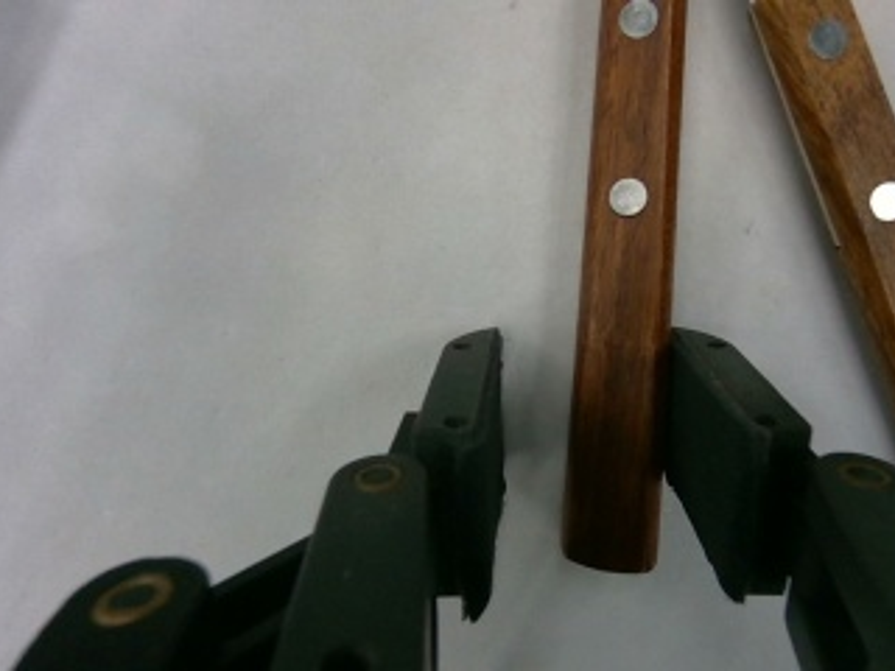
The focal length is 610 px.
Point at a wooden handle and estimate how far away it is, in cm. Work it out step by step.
Location: (622, 294)
Edge pixels: (608, 568), (639, 41)
Span in the image = sqrt((639 - 608)**2 + (568 - 41)**2) = 528 px
Physical span ~ 8.4 cm
Distance = focal length * physical span / span in the image = 610 * 8.4 / 528 = 9.7 cm
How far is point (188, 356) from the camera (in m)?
0.109
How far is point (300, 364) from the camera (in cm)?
10.9
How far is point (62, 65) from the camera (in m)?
0.105
